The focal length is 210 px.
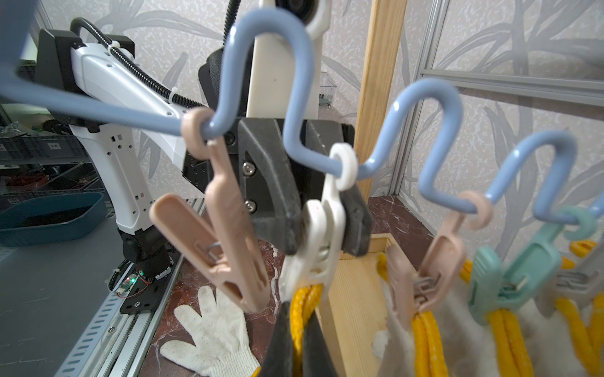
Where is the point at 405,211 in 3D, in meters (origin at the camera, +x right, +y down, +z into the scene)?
(0.375, 0.068, 0.723)

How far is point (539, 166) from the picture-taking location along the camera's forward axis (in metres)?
0.40

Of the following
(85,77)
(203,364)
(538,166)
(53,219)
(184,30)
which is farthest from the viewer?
(53,219)

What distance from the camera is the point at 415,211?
72.5 centimetres

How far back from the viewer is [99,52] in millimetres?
253

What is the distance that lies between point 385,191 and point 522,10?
1.807 feet

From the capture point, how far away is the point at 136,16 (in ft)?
1.77

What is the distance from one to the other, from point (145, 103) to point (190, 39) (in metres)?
0.45

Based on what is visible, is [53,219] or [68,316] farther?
[53,219]

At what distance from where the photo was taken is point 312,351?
6.7 centimetres

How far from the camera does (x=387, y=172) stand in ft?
2.70

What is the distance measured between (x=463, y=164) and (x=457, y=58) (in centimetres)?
26.0

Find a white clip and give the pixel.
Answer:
[322,241]

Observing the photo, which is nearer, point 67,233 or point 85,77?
point 85,77

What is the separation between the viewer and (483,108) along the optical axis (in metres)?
0.50

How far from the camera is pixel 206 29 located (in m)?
0.57

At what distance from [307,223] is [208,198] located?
0.120 feet

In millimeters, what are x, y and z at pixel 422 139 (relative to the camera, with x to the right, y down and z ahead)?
(419, -156, 696)
